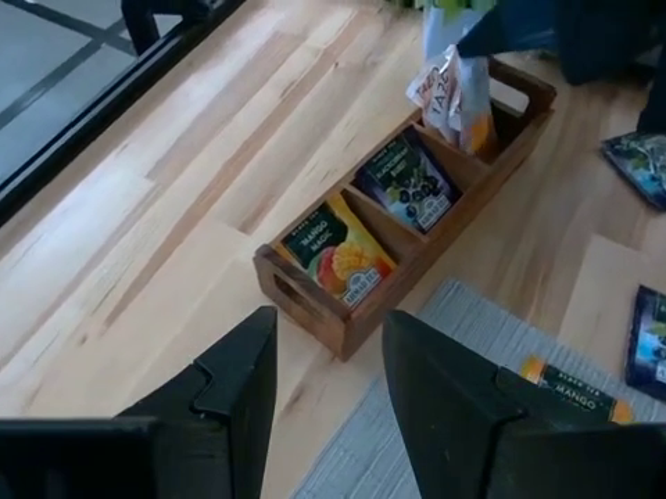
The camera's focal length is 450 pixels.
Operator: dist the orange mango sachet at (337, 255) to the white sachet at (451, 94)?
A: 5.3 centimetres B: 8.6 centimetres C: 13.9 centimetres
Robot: C: 13.9 centimetres
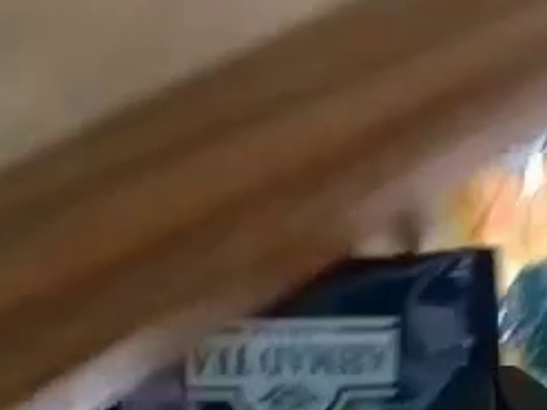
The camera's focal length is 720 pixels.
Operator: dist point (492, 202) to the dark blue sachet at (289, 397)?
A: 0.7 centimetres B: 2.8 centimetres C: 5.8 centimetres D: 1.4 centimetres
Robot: C: 5.8 centimetres
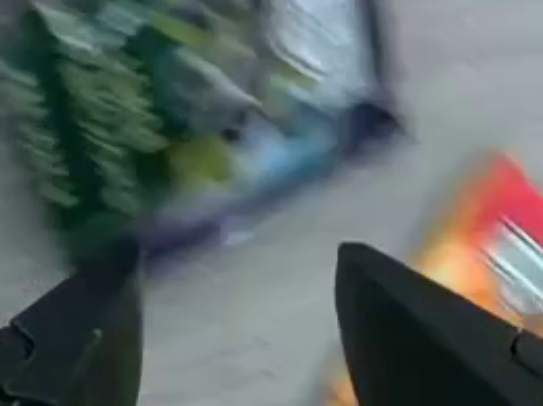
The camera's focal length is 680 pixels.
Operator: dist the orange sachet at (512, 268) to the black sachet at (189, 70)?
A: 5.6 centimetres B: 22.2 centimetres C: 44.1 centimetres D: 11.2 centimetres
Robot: D: 11.2 centimetres
